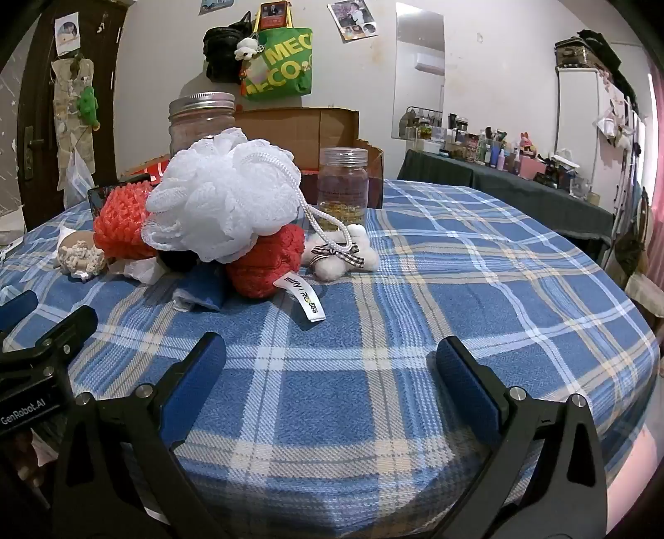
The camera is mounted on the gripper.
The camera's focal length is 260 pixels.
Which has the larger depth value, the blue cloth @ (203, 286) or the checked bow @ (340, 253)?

the checked bow

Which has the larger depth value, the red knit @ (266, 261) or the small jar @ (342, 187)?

the small jar

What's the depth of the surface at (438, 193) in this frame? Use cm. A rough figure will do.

approx. 43 centimetres

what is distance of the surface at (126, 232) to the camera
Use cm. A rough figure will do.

approx. 13 centimetres

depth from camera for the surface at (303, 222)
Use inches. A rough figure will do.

approx. 10 inches

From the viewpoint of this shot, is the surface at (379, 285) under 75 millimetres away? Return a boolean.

false

